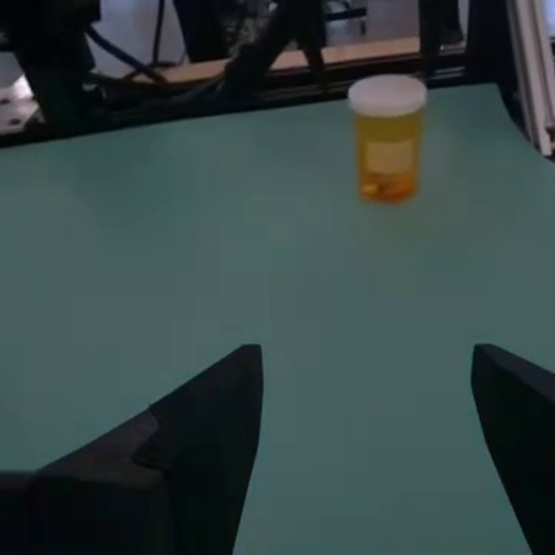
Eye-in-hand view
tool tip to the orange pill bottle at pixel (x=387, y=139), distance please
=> roughly 20.4 centimetres
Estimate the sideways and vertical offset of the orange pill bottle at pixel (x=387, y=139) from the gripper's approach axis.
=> 2.6 centimetres to the right, then 3.5 centimetres up
